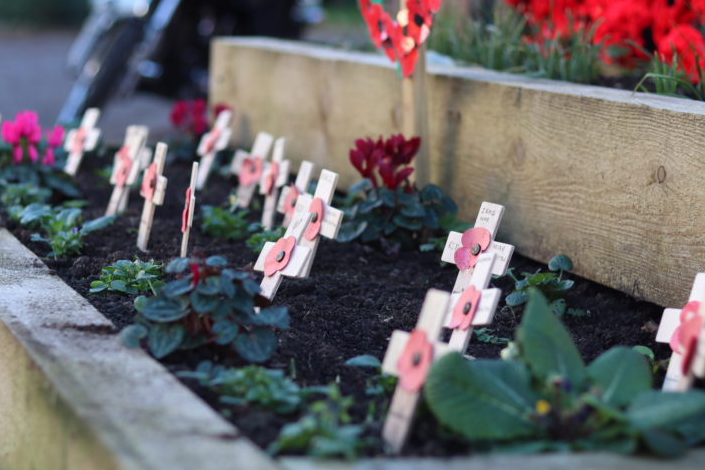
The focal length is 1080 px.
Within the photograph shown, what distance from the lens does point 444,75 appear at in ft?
10.9

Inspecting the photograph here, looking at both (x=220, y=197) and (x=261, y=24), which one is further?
(x=261, y=24)

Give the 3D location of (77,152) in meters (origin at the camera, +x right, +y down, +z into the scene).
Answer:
(-0.98, -0.29, 3.85)

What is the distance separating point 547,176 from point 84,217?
1517 mm

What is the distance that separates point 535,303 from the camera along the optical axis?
175cm

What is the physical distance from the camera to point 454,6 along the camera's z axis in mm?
4663

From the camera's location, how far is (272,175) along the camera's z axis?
3360 mm

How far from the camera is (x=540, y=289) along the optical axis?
256 centimetres

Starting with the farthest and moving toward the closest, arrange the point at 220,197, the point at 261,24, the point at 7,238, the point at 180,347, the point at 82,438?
the point at 261,24 > the point at 220,197 > the point at 7,238 > the point at 180,347 > the point at 82,438

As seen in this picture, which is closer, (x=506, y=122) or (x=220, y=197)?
(x=506, y=122)

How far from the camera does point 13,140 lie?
371cm

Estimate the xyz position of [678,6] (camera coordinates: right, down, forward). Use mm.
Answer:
(1159, -812, 3833)

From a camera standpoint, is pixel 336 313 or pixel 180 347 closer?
pixel 180 347

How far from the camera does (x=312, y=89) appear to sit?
4087 mm

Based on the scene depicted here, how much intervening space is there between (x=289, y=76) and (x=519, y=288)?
201 cm

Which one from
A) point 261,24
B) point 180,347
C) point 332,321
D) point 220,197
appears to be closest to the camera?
point 180,347

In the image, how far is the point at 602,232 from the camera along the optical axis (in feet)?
8.84

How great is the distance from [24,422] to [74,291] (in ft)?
1.62

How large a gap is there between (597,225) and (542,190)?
242 mm

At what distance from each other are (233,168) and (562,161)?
4.81ft

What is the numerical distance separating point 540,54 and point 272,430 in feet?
6.83

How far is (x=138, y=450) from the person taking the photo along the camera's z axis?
4.94ft

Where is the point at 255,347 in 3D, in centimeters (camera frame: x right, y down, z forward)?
(-18, 21, 199)
